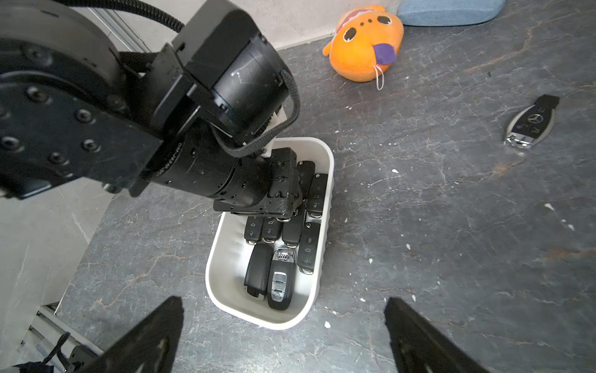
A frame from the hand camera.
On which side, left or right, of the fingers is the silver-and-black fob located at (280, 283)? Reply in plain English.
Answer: My answer: left.
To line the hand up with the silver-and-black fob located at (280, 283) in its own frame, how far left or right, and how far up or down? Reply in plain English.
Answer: You'd move 1.1 centimeters to the left and 16.2 centimeters down.
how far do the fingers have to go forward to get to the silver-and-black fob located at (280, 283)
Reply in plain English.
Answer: Estimated 14.8 centimeters.
